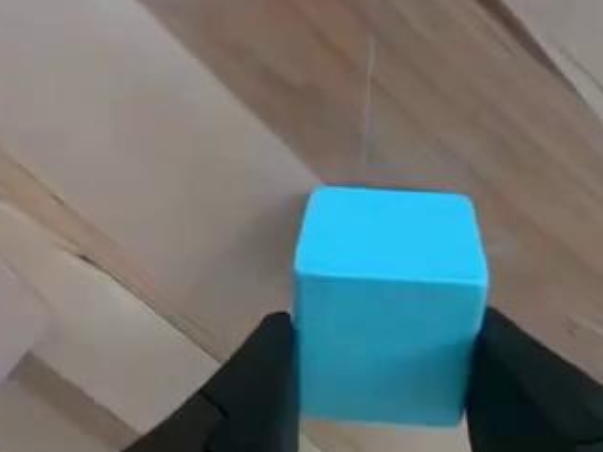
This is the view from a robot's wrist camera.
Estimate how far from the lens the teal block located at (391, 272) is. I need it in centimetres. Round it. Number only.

9

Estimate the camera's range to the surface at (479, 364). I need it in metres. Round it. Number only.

0.09

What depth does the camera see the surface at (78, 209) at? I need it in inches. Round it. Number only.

5

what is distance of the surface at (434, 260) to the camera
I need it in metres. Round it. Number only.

0.09

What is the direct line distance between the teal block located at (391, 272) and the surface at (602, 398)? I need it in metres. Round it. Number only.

0.03

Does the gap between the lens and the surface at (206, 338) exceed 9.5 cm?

yes

